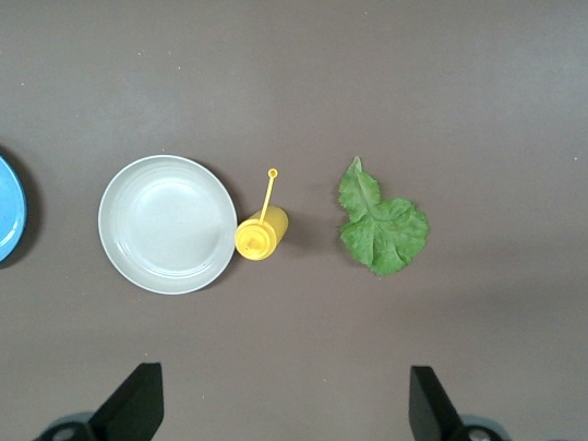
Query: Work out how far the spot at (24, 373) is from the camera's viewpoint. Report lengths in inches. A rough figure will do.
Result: about 27 inches
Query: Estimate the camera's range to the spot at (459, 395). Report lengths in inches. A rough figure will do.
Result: about 25 inches
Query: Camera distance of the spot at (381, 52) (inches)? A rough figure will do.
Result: about 22 inches
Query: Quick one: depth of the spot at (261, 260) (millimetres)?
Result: about 626 millimetres
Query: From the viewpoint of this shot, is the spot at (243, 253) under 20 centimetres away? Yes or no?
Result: no
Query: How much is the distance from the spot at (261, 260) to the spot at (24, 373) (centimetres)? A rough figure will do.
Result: about 42 centimetres
